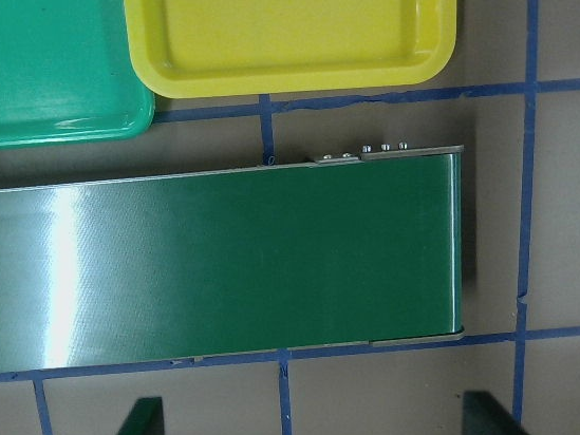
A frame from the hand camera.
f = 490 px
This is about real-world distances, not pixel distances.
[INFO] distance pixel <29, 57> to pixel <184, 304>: 25 centimeters
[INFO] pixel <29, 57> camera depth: 42 centimeters
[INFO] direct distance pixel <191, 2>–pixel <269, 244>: 21 centimeters
